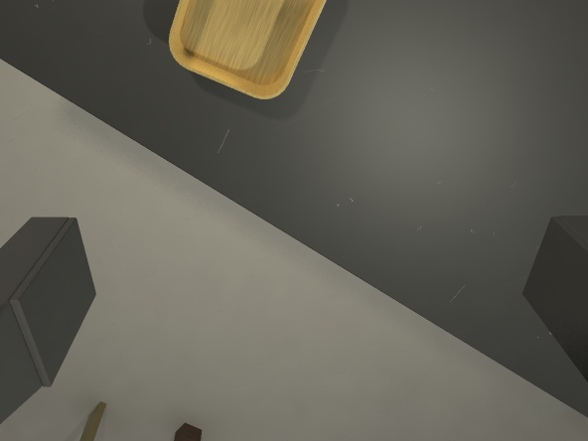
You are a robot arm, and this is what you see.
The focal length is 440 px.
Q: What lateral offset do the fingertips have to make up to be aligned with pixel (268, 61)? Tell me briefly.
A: 0.3 inches to the left.
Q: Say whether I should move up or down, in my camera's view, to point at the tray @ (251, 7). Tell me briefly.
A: Shift up.
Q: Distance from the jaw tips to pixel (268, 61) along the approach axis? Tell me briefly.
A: Roughly 12.5 inches.
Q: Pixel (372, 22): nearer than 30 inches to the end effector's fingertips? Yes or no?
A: Yes
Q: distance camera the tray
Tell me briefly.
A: It's 14.6 inches away.
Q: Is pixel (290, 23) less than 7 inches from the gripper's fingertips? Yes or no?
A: No
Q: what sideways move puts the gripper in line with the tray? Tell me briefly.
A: 0.9 inches to the left, more or less.
